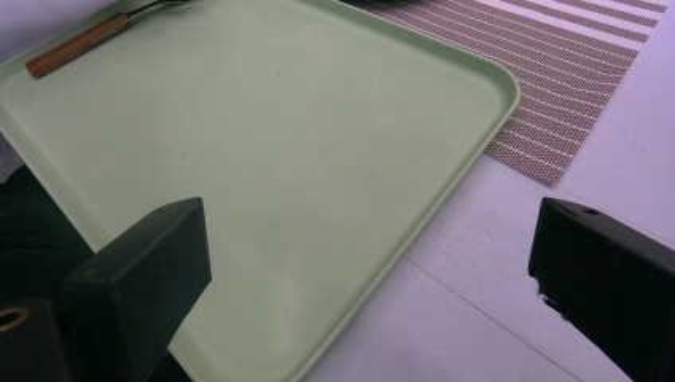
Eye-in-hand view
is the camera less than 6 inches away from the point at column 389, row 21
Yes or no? No.
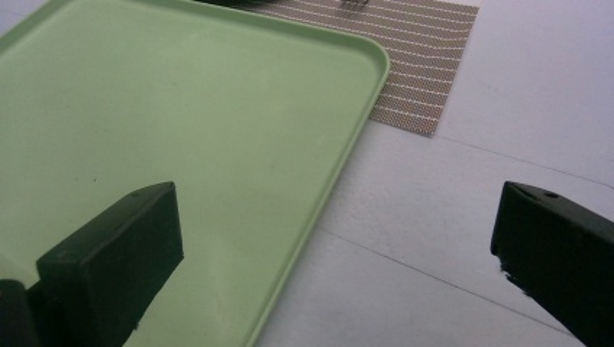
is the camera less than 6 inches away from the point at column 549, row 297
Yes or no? Yes.
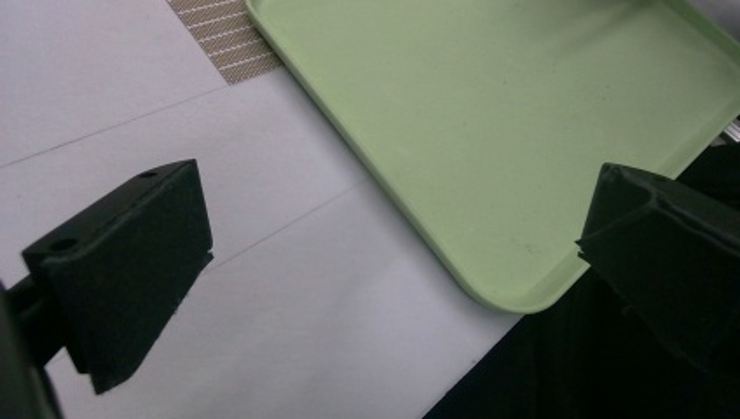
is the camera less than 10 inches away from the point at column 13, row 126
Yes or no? Yes.
